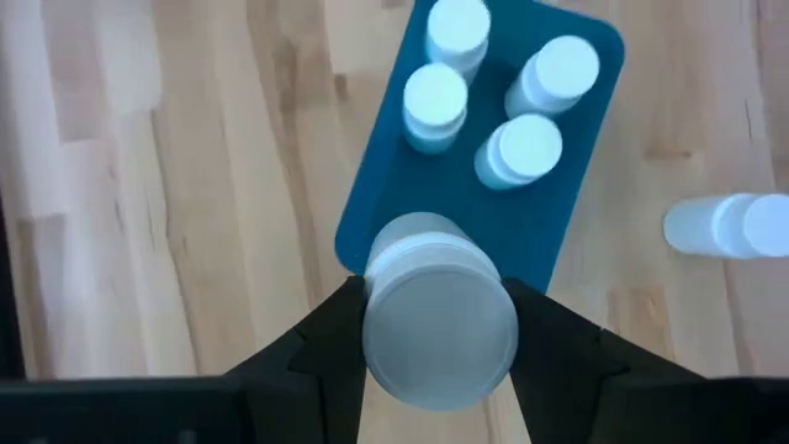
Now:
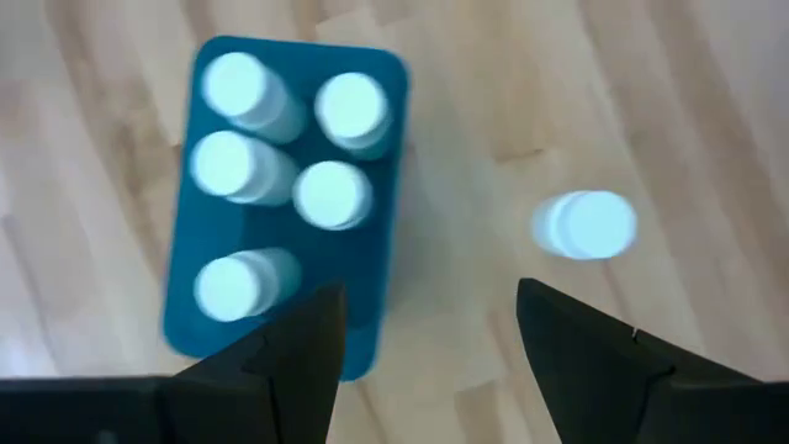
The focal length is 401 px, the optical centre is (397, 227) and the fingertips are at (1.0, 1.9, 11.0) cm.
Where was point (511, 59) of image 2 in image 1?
[680, 62]
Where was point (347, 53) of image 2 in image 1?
[569, 18]
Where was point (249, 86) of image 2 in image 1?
[476, 29]
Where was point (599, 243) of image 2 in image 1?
[773, 243]
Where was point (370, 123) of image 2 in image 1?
[584, 88]
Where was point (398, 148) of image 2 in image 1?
[598, 118]
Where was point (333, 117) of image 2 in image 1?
[544, 75]
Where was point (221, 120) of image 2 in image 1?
[422, 56]
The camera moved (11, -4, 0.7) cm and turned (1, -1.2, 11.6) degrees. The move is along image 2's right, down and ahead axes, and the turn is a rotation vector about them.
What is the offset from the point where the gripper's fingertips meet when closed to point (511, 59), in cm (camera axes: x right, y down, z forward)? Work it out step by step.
In image 1: (680, 62)
Lens distortion: small
Corrected for the turn = (680, 62) rotated by (-1, 1.2, -11.6) degrees = (652, 13)
Shift in x = 652 - 511 = 141 px
Pixels from centre = 652 - 397 = 255 px
Depth = (focal length * move right - pixels from centre * move ahead) / shift = (401 * 11 - 255 * 0.7) / 141 = (4411 - 178.5) / 141 = 4232.5 / 141 = 30.0 cm
Right of the camera = (x - centre x) * depth / focal length = (511 - 397) * 30.0 / 401 = 8.5 cm
Down from the camera = (y - centre y) * depth / focal length = (59 - 227) * 30.0 / 401 = -12.6 cm
From the fingertips = (right, down, depth) - fingertips = (8.5, -12.6, 30.0) - (1.0, 1.9, 11.0) = (7.5, -14.5, 19.0) cm
Is that point where the fingertips would close? no
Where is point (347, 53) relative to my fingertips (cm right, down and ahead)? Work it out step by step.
In image 1: (569, 18)
Lens distortion: small
Corrected for the turn = (569, 18) rotated by (-1, 1.2, -11.6) degrees = (532, -6)
Shift in x = 532 - 347 = 185 px
Pixels from centre = 532 - 397 = 135 px
Depth = (focal length * move right - pixels from centre * move ahead) / shift = (401 * 11 - 135 * 0.7) / 185 = (4411 - 94.5) / 185 = 4316.5 / 185 = 23.3 cm
Right of the camera = (x - centre x) * depth / focal length = (347 - 397) * 23.3 / 401 = -2.9 cm
Down from the camera = (y - centre y) * depth / focal length = (53 - 227) * 23.3 / 401 = -10.1 cm
From the fingertips = (right, down, depth) - fingertips = (-2.9, -10.1, 23.3) - (1.0, 1.9, 11.0) = (-3.9, -12.0, 12.3) cm
Is that point where the fingertips would close? no
